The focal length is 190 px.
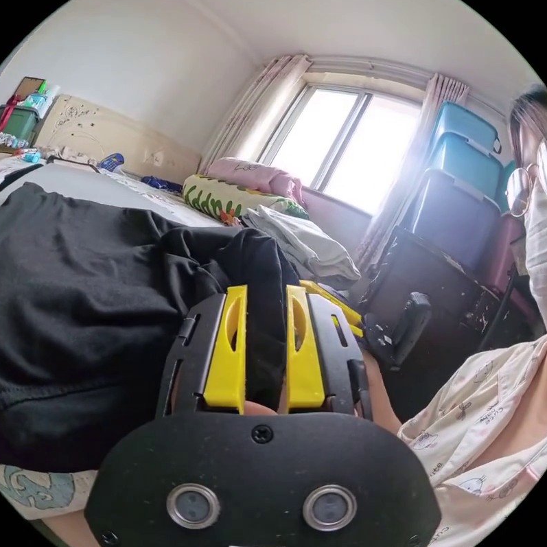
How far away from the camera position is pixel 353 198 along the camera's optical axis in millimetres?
3039

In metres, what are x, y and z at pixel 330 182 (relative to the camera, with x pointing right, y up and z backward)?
(1.058, 1.696, -3.301)

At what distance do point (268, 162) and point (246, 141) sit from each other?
2.267ft

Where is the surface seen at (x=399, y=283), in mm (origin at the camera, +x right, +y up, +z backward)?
(1029, -66, -1386)

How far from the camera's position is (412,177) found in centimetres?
202.9

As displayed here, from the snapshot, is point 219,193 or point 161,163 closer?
point 219,193

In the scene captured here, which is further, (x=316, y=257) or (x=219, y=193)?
(x=219, y=193)

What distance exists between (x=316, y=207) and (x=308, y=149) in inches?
65.59

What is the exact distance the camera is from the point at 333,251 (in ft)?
3.621

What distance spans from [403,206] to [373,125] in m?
2.162

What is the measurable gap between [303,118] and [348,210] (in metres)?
2.874

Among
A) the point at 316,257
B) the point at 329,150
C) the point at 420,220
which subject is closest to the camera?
the point at 316,257

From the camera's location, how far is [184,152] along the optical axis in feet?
12.792

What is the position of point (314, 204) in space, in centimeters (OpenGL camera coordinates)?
(66.4, 110.7, -298.2)

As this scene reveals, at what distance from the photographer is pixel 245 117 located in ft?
11.730

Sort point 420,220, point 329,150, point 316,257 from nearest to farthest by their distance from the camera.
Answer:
point 316,257
point 420,220
point 329,150

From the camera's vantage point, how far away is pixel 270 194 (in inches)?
84.82

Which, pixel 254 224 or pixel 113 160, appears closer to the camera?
pixel 254 224

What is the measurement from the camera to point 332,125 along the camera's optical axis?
10.890 feet

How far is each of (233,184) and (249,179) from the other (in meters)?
0.224

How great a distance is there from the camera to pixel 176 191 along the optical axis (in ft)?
11.667

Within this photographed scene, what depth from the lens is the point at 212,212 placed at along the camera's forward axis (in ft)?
7.744

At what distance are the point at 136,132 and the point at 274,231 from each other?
4205mm
